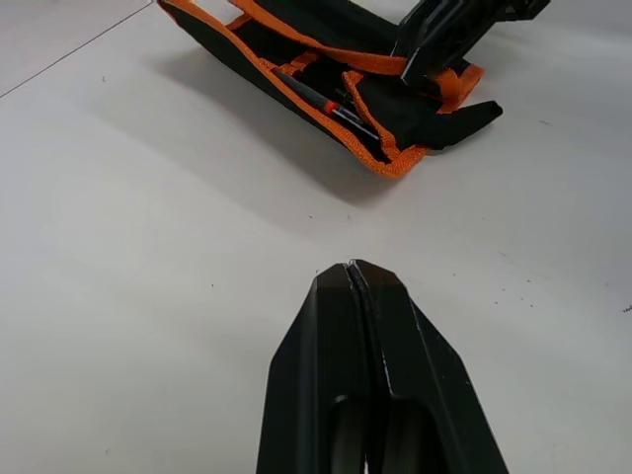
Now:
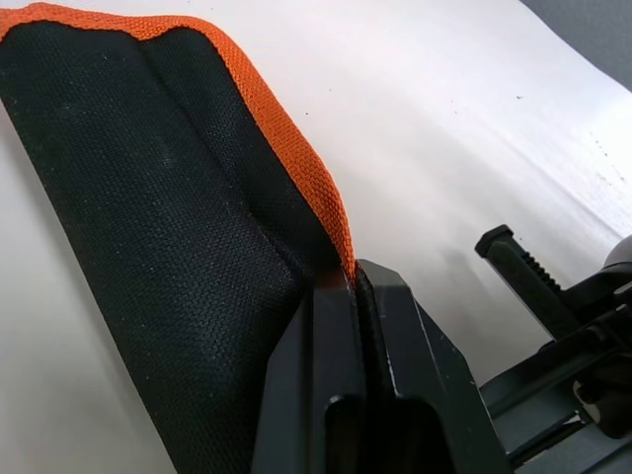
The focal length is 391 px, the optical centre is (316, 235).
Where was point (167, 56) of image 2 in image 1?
out of view
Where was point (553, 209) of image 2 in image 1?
out of view
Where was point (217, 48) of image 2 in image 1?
out of view
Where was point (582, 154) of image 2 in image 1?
out of view
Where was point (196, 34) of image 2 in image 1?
out of view
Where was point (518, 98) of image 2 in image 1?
out of view
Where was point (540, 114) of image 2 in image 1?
out of view
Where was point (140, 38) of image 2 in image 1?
out of view
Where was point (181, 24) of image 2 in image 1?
out of view
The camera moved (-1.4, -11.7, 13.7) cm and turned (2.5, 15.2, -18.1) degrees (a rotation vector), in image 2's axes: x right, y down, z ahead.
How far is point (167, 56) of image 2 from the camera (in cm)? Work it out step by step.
Match in image 1: out of view, so can't triangulate
Estimated depth: about 11.9 cm
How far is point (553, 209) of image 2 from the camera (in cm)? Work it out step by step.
Match in image 1: out of view, so can't triangulate
Estimated depth: about 21.5 cm
